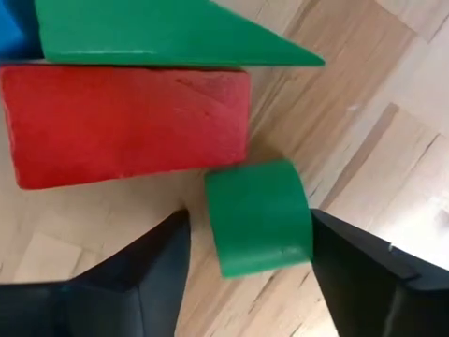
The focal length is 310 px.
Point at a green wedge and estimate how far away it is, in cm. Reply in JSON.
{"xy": [161, 34], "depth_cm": 6.1}
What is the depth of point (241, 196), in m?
0.091
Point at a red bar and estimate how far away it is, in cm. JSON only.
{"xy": [121, 122], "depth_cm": 7.5}
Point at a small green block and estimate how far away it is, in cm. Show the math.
Pixel: (257, 217)
Endpoints: (249, 165), (270, 269)
Size in pixels = √((270 - 249)² + (269 - 165)²) = 106 px
Physical size ≈ 3.3 cm
Distance = focal length · physical size / size in pixels = 310 · 3.3 / 106 = 9.7 cm
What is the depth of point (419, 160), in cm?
11.1
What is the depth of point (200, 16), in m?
0.061
